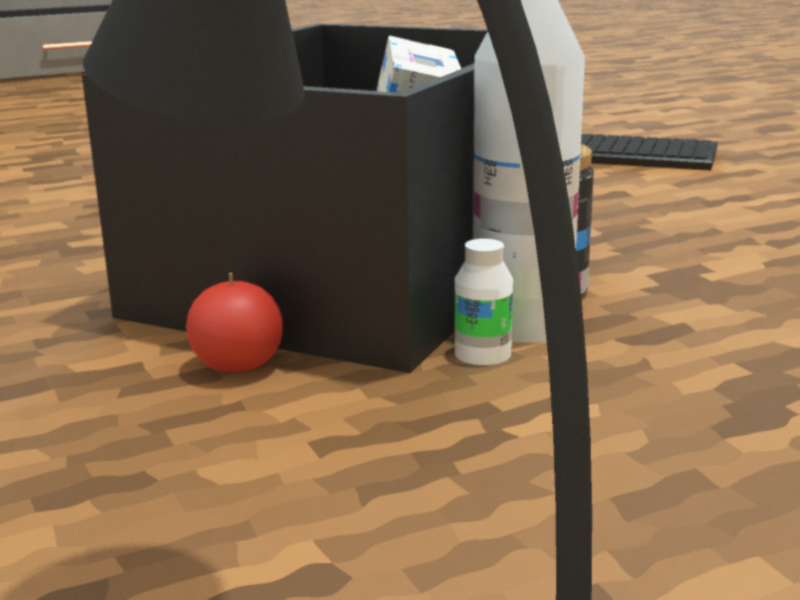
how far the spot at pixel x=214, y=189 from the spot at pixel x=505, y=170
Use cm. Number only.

23.7

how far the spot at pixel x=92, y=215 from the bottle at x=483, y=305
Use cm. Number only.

63.2

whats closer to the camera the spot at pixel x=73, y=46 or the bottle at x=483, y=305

bottle at x=483, y=305

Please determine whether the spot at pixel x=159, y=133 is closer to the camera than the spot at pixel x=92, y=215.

Yes.

